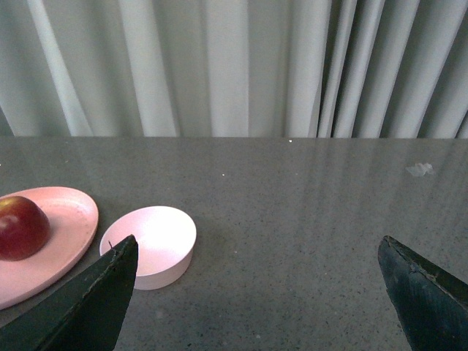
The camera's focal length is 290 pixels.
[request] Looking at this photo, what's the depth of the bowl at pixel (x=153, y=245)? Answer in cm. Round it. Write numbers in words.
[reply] Forty-two centimetres.
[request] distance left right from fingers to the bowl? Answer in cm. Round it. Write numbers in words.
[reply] Left by twelve centimetres.
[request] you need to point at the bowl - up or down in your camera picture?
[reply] Down.
